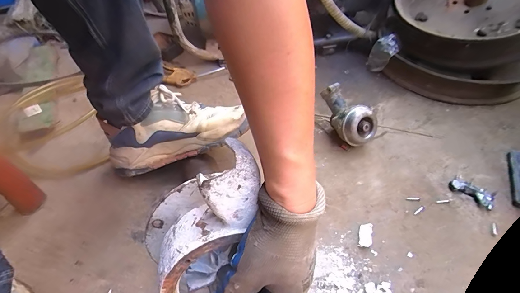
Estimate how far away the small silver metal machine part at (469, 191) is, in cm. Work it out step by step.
Edges: (448, 183), (493, 204)
Physical size ≈ 8.4 cm
Apparent size = sqrt((493 - 448)^2 + (204 - 183)^2) = 50 px
Focal length ≈ 270 px
Distance = focal length * physical size / apparent size = 270 * 8.4 / 50 = 45.4 cm
